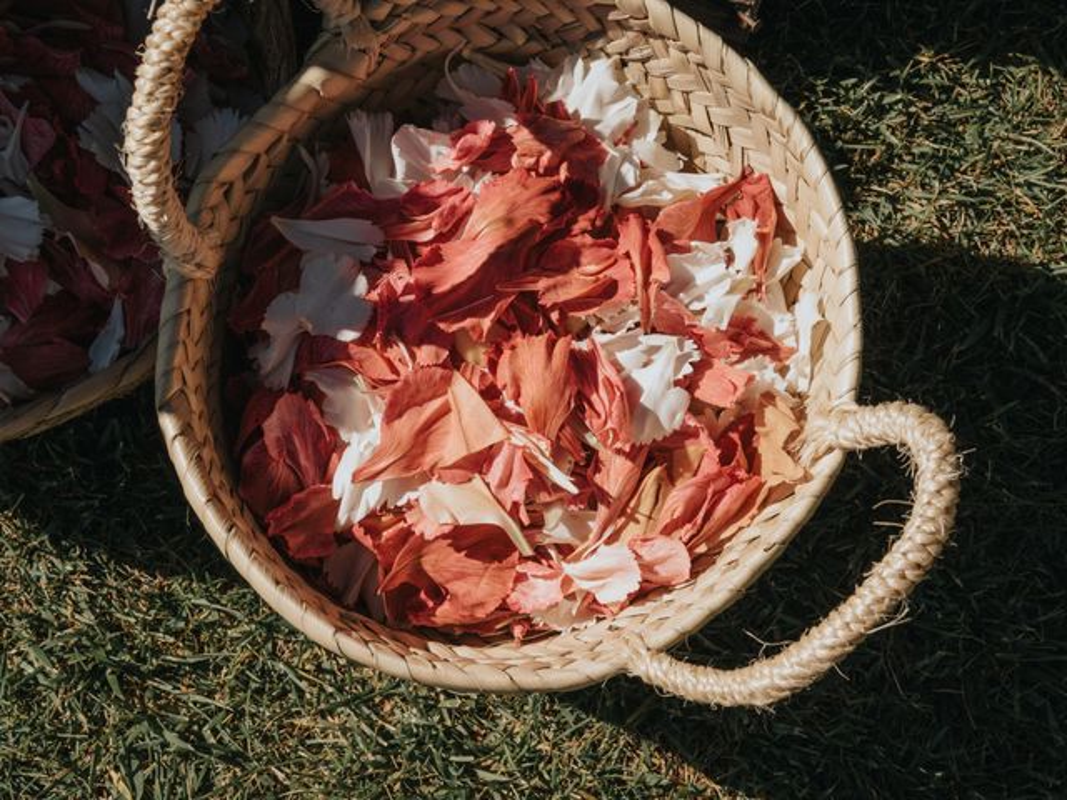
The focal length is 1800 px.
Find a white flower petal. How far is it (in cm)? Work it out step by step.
Pixel: (312, 314)
Opposite edges: (259, 370), (357, 264)
Size in pixels = sqrt((357 - 259)**2 + (370 - 264)**2) = 144 px
True size ~ 5.0 cm
Depth = focal length * true size / size in pixels = 1800 * 5.0 / 144 = 62.5 cm
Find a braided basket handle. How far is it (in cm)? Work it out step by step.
Pixel: (867, 594)
Opposite edges: (721, 704), (951, 434)
Size in pixels = sqrt((951 - 721)**2 + (704 - 434)**2) = 355 px
True size ~ 10.7 cm
Depth = focal length * true size / size in pixels = 1800 * 10.7 / 355 = 54.3 cm
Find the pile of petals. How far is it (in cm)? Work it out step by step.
Pixel: (517, 359)
Opposite edges: (242, 484), (787, 234)
Size in pixels = sqrt((787 - 242)**2 + (484 - 234)**2) = 600 px
True size ~ 20.7 cm
Depth = focal length * true size / size in pixels = 1800 * 20.7 / 600 = 62.1 cm
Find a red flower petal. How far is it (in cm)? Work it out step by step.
Pixel: (430, 425)
Opposite edges: (352, 477), (480, 397)
Size in pixels = sqrt((480 - 352)**2 + (477 - 397)**2) = 151 px
True size ~ 5.1 cm
Depth = focal length * true size / size in pixels = 1800 * 5.1 / 151 = 60.8 cm
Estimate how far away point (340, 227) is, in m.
0.619
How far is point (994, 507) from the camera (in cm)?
69.8
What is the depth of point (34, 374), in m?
0.624
